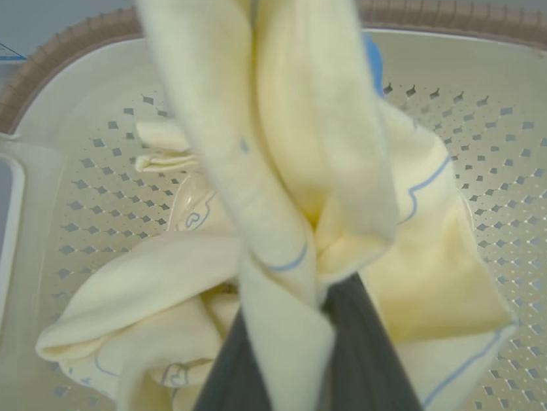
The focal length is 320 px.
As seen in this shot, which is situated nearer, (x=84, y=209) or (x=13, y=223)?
(x=13, y=223)

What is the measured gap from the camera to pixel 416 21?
13.8 cm

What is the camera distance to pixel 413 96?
18.2cm

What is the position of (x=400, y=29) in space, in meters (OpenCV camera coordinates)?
(0.060, -0.084, 0.145)

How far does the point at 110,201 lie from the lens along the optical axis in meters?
0.20

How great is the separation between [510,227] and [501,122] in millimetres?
61

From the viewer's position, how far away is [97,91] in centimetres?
17.5

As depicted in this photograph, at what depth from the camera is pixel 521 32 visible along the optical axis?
123mm

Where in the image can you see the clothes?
(283, 156)

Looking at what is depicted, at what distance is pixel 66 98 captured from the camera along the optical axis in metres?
0.16

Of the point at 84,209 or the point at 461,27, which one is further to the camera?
the point at 84,209

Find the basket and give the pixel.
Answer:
(513,18)

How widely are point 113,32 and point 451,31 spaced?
0.16m

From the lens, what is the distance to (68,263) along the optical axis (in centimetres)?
18.3

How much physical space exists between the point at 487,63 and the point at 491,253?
0.11 meters

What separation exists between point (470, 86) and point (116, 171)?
0.684ft

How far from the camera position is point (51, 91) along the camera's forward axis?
0.517 feet

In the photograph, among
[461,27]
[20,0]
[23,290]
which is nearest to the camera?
[461,27]

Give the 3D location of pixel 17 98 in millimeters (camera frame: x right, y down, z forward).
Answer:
(-111, -47, 147)
